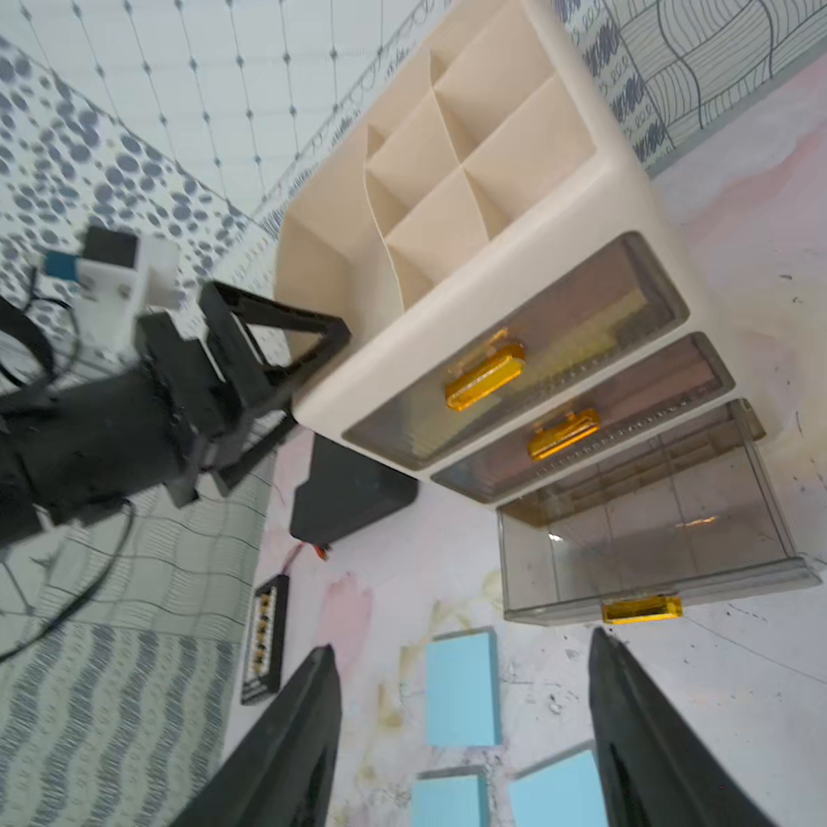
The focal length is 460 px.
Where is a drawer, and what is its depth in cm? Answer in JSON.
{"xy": [610, 305], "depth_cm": 21.2}
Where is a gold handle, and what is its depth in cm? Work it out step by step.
Position in the image: (550, 440)
Edges: (529, 450), (598, 415)
Size in the image = √((598 - 529)² + (450 - 415)²) = 77 px
Physical size ≈ 4.8 cm
Distance from the camera = focal length × physical size / size in the image = 460 × 4.8 / 77 = 28.7 cm
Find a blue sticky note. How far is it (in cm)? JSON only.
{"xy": [463, 659], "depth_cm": 41.5}
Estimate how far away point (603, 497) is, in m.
0.37
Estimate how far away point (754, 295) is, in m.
0.38
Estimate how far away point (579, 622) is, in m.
0.36
